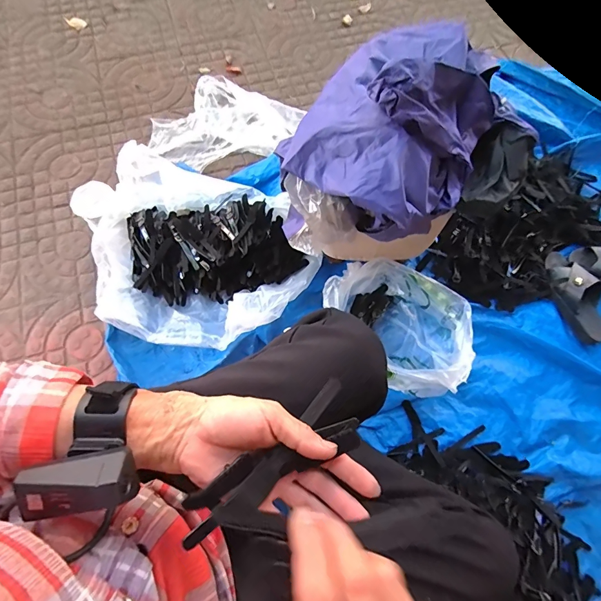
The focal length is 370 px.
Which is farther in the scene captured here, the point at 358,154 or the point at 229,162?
the point at 229,162

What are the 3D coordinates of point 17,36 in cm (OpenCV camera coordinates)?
(-87.9, -81.9, 114.9)

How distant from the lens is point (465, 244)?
2.929 feet

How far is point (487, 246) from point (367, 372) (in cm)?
68.1

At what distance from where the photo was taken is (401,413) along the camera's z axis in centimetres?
77.6

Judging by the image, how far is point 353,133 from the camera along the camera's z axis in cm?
55.8

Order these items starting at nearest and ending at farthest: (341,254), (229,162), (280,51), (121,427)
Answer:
(121,427), (341,254), (229,162), (280,51)

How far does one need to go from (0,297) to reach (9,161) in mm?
402

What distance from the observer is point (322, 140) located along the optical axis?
1.889 ft

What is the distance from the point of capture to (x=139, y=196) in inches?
33.73

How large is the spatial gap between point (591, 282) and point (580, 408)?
0.276m

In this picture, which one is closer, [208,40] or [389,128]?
[389,128]

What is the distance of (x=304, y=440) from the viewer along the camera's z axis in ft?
0.880

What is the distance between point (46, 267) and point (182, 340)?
1.325ft

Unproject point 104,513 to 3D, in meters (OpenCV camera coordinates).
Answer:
(-0.157, 0.171, 0.297)

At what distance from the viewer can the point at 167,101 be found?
109.8cm

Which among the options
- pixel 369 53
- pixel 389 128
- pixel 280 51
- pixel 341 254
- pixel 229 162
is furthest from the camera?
pixel 280 51

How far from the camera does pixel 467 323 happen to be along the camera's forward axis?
744 millimetres

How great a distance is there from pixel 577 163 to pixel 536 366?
0.630 metres

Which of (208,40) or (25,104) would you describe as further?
(208,40)

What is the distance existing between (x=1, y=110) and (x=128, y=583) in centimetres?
125.7

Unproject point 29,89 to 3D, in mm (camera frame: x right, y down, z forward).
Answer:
(-764, -593, 1044)

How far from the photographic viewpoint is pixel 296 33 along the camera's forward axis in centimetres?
122.8
